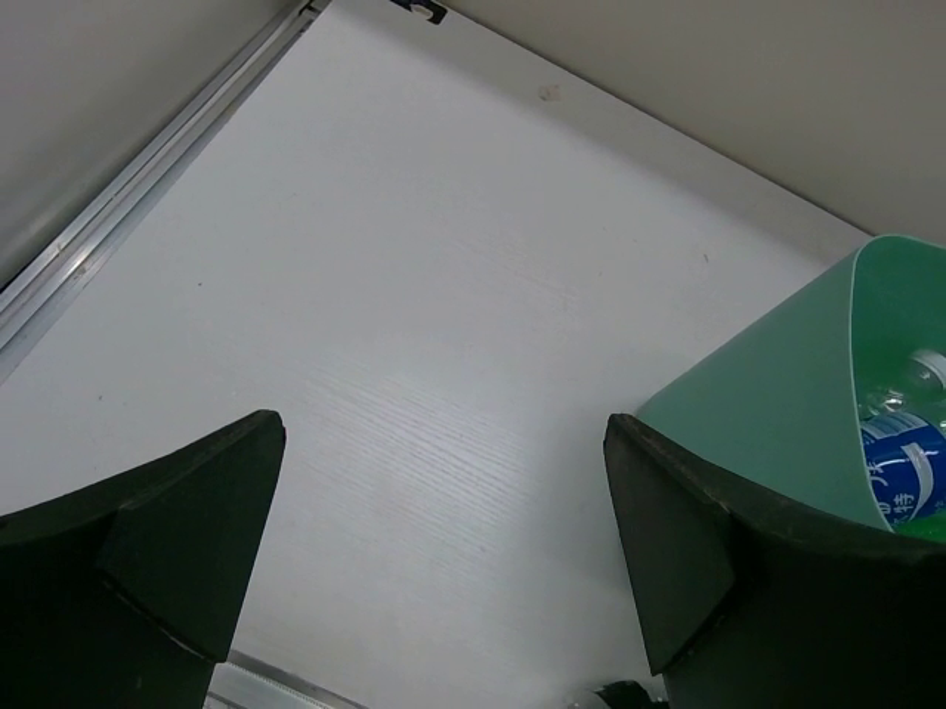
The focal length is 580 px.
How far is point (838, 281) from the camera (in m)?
0.32
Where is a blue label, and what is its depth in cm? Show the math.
Pixel: (905, 449)
Edge pixels: (898, 412), (919, 517)
Span in pixels = √((919 − 898)² + (517 − 412)²) = 107 px
Actual span ≈ 6.2 cm
Distance = focal length × actual span ÷ span in pixels = 580 × 6.2 ÷ 107 = 33.6 cm
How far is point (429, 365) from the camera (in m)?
0.51
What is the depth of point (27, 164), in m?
0.46
